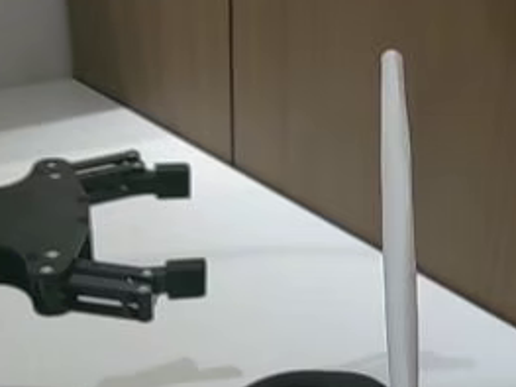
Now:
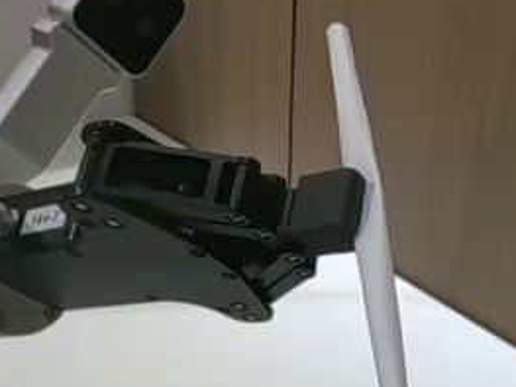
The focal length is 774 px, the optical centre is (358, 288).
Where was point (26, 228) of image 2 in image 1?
moved
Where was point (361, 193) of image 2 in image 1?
moved
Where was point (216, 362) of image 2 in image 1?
hidden
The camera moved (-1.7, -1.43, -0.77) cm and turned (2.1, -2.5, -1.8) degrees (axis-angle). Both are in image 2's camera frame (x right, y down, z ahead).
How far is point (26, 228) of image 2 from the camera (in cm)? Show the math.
In image 1: it moved, so can't triangulate
Depth ≈ 25.9 cm
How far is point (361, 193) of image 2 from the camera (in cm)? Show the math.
In image 1: it moved, so can't triangulate
Depth ≈ 21.9 cm
